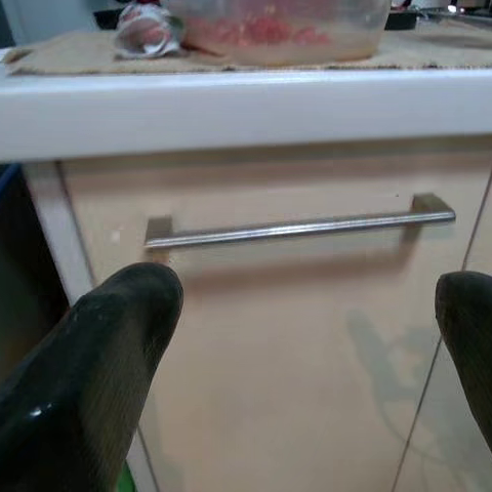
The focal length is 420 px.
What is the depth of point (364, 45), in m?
0.26
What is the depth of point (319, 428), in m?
0.42
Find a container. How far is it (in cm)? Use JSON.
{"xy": [273, 33], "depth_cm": 22.6}
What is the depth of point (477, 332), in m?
0.08
